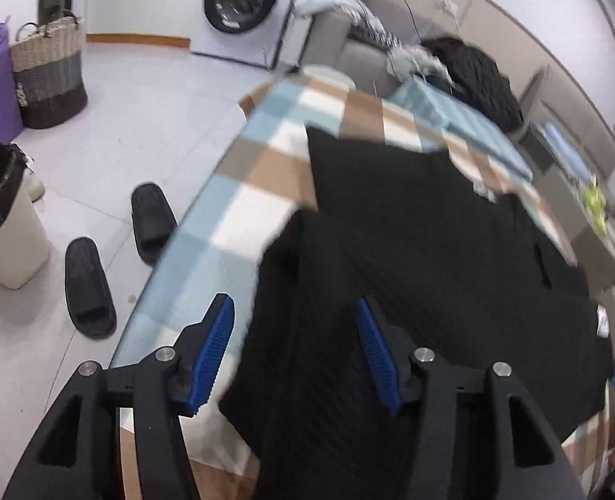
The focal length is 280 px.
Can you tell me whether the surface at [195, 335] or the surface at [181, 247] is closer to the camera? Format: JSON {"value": "surface at [195, 335]"}
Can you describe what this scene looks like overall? A gripper with two dark arms and blue pads is over dark fabric spread on a checked surface in blue, brown and white. On the pale tiled floor to the left are a pair of slippers, a basket and a bin, with a front-loading washing machine partly visible at the top. More cloth and clutter sit in the blurry background on the right.
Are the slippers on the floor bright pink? No, they're black.
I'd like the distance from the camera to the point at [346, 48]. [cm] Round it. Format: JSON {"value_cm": 138}
